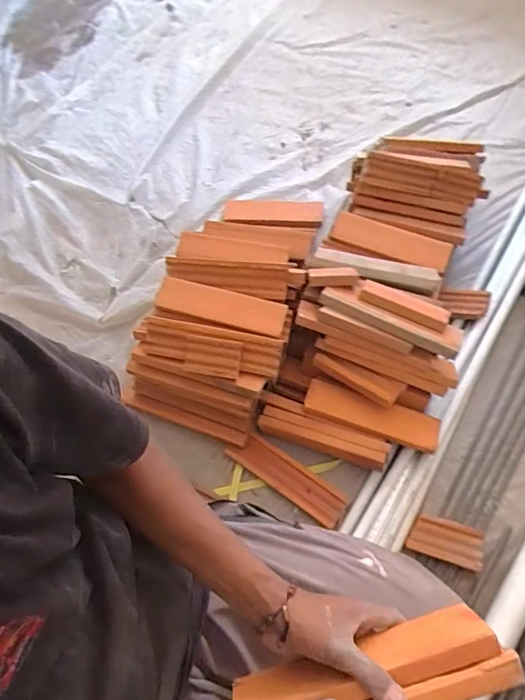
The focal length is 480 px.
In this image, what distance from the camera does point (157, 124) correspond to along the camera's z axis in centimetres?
133.6

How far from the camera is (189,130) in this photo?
4.101 feet

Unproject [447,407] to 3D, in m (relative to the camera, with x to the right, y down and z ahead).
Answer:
(0.342, 0.106, 0.877)

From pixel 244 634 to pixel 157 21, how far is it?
1.707m

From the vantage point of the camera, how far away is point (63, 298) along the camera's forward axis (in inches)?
40.57

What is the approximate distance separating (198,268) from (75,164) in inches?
23.35

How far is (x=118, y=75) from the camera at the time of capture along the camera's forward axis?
4.563 feet

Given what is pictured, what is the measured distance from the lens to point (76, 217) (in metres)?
1.164

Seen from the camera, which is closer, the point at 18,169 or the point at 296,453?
the point at 296,453

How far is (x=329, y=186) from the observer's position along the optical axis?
116.8 centimetres

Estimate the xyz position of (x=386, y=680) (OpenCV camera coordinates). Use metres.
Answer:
(0.101, 0.268, 0.385)

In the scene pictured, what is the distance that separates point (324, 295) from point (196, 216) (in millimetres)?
521

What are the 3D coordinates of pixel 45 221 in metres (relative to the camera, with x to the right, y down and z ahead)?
(-0.526, -0.310, 1.149)

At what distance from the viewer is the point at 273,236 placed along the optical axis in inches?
38.68

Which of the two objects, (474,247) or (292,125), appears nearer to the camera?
(474,247)

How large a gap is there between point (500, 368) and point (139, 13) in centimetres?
151.6

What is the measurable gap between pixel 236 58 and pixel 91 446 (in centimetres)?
131.0

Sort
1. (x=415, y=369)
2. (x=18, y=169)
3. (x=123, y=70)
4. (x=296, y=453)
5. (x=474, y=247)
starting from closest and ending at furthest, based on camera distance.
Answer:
(x=415, y=369)
(x=296, y=453)
(x=474, y=247)
(x=18, y=169)
(x=123, y=70)

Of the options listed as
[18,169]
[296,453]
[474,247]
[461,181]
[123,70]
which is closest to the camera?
[296,453]

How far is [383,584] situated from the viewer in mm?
587

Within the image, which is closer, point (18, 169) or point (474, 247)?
point (474, 247)

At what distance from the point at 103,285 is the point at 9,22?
1.014 metres

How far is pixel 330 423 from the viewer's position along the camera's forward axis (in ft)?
2.714
